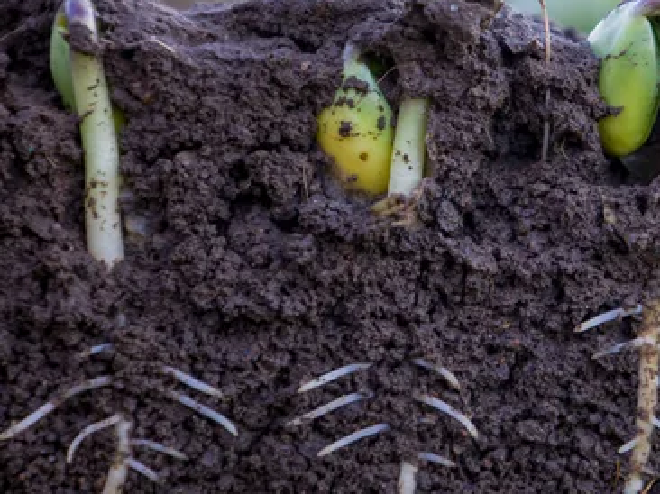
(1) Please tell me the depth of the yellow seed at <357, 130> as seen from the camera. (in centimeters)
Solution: roughly 14.2 centimeters
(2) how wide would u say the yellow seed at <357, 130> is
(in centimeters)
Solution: roughly 0.7 centimeters
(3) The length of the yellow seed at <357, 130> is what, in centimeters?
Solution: roughly 1.2 centimeters
